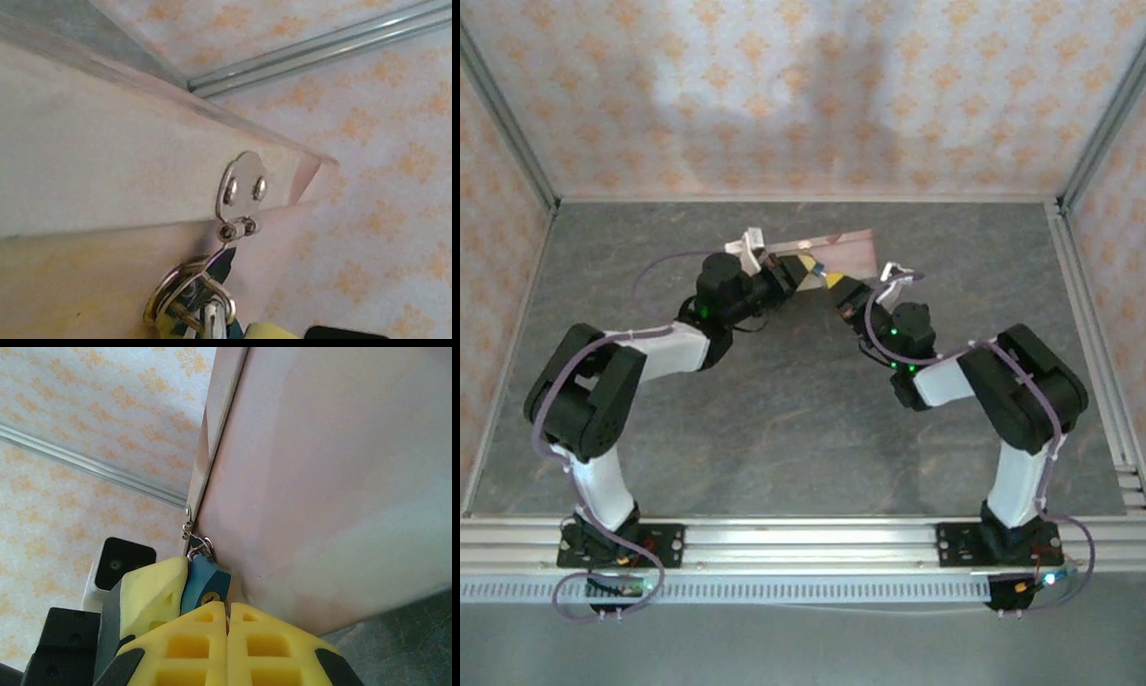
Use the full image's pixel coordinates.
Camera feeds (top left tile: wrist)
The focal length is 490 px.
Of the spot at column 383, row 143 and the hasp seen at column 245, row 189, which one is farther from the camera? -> the spot at column 383, row 143
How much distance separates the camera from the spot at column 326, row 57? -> 0.730 meters
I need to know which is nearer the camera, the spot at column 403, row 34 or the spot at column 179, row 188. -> the spot at column 179, row 188
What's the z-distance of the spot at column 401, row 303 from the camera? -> 0.651 meters
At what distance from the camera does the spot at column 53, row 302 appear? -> 0.064 meters
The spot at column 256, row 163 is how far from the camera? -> 0.091 meters
